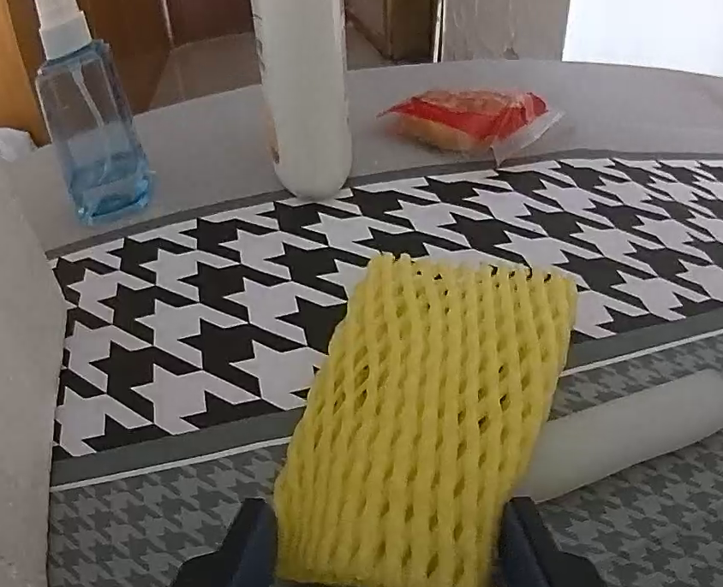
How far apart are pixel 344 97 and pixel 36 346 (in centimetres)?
15.3

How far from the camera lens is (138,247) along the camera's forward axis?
21.9 cm

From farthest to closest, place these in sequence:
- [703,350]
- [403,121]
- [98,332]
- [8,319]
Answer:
[403,121] > [98,332] > [703,350] > [8,319]

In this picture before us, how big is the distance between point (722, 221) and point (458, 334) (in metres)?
0.185

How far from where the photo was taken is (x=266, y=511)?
4.08 inches

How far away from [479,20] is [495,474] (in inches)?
67.97

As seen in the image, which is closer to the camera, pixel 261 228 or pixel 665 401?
pixel 665 401

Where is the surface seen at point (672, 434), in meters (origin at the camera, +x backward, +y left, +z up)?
(-0.131, -0.091, -0.039)

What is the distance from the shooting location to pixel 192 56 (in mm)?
2894

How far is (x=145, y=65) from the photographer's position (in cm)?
230.2

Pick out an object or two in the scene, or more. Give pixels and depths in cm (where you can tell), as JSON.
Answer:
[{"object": "yellow foam net", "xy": [426, 436]}, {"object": "white foam tube", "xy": [630, 432], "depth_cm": 13.2}]

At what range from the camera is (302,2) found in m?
0.177

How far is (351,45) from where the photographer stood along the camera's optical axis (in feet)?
9.083

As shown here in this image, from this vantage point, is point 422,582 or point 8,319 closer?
point 422,582

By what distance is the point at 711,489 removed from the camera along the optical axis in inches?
4.84

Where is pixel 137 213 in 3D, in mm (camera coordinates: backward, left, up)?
(-241, 109, 42)

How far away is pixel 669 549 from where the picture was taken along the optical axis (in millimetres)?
112

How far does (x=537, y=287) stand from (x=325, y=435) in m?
0.076
